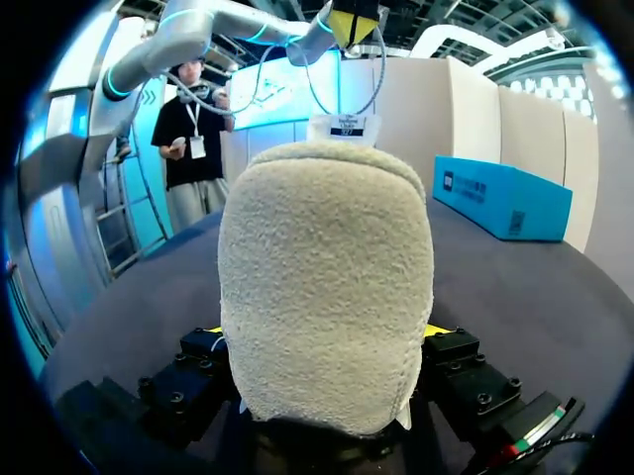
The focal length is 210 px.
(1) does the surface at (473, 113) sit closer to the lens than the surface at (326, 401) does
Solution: No.
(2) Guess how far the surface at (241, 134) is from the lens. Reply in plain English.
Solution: Estimated at 1.59 metres.
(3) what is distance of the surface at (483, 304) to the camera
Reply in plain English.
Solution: About 0.16 metres.
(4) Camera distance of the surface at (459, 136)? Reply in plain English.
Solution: 1.27 metres.
